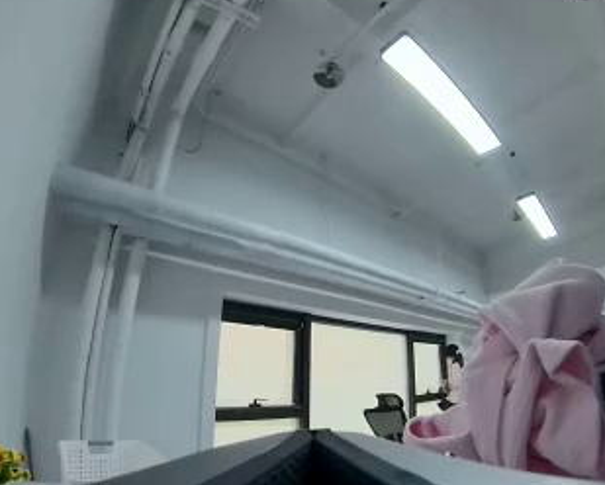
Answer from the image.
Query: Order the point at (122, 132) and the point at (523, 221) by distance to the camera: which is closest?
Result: point at (122, 132)
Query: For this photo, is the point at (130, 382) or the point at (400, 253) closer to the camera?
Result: point at (130, 382)
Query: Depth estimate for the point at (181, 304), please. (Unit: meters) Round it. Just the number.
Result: 1.7
